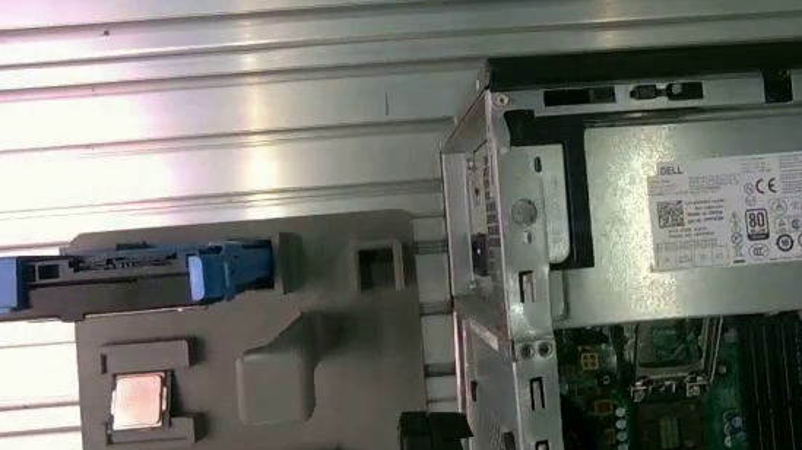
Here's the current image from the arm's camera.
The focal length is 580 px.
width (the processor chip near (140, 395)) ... 3.4 centimeters
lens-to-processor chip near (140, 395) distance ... 35.5 centimeters
